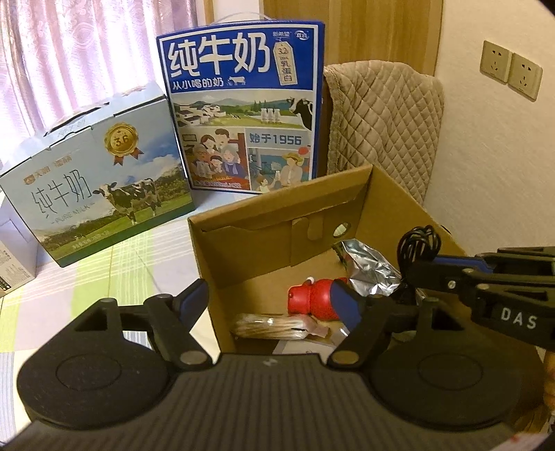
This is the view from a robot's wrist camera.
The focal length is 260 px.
Question: At what distance from the camera does the crumpled silver foil bag at pixel (371, 274) appear? Reply in plain English.
Answer: The crumpled silver foil bag at pixel (371, 274) lies at roughly 25.6 cm from the camera.

Question: From the camera, how far is pixel (256, 229)? Reply in plain English.
Answer: Seen from the camera, pixel (256, 229) lies at a depth of 26.5 cm.

Question: Next, the distance between pixel (443, 332) and the crumpled silver foil bag at pixel (371, 274). Reply in plain English.
Answer: The vector from pixel (443, 332) to the crumpled silver foil bag at pixel (371, 274) has a length of 20.5 cm.

